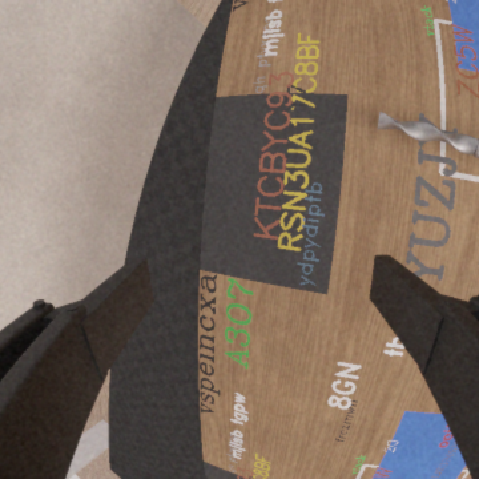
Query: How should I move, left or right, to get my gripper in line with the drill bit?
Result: I'm going with right.
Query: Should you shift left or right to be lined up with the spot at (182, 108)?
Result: Hmm, left.
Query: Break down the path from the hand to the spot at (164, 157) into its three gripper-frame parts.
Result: 75 mm to the left, 56 mm up and 104 mm forward from the fingertips.
